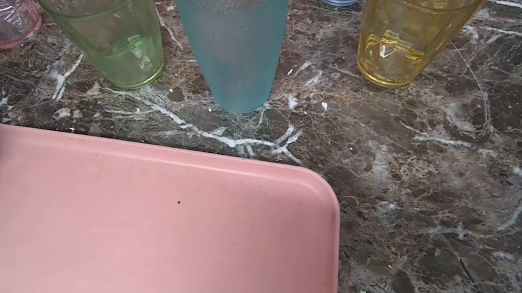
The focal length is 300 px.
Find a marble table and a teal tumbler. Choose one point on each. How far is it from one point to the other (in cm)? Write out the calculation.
Marble table: at (520, 162), depth ≈ 25.4 cm
Teal tumbler: at (230, 20), depth ≈ 18.4 cm
Offset across the image ≈ 25.6 cm
Depth offset = 25.4 − 18.4 = 7.0 cm
Distance = √(offset across the image² + depth offset²) = √(25.6² + 7.0²) = 26.5 cm
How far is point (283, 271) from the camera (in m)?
0.223
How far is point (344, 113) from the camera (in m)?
0.281
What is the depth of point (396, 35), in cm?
23.4
